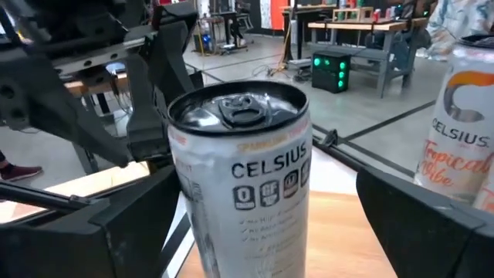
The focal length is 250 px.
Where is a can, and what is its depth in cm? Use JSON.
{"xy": [241, 174], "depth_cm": 7.8}
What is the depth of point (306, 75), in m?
3.860
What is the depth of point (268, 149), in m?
0.077
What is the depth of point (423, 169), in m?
0.205
